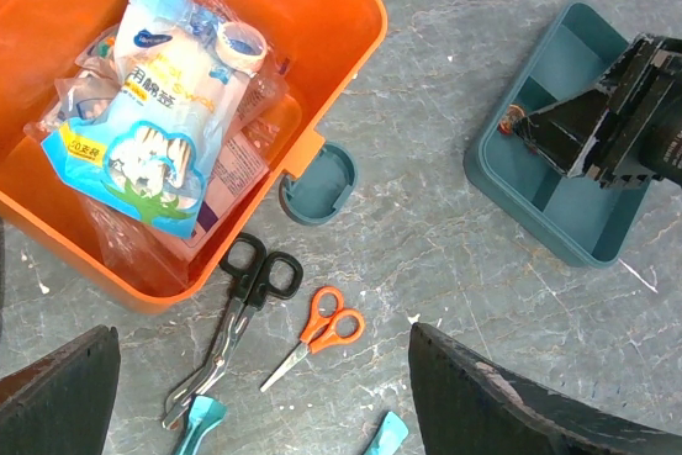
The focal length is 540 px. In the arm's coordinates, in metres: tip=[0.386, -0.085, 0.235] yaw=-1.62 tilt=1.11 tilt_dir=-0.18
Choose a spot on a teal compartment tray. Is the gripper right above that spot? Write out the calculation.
Teal compartment tray: pixel (577, 216)
Spot straight below the gripper: (180, 365)
Gap right in the picture ≈ 0.347 m
Gap up in the picture ≈ 0.131 m
Picture right, in the arm's axes = (cos(yaw), sin(yaw)) = (cos(-1.62), sin(-1.62)) = (-0.049, -0.999)
Picture up, in the arm's axes = (-sin(yaw), cos(yaw)) = (0.999, -0.049)
Move = gap right × picture right + gap up × picture up = 0.347 × (-0.049, -0.999) + 0.131 × (0.999, -0.049) = (0.114, -0.353) m
Target = tip + move = (0.386, -0.085) + (0.114, -0.353) = (0.500, -0.438) m
Distance to move = √(0.114² + (-0.353)²) = 0.371 m
Lined up (within 0.02 m)? 0.371 ≥ 0.02, so no
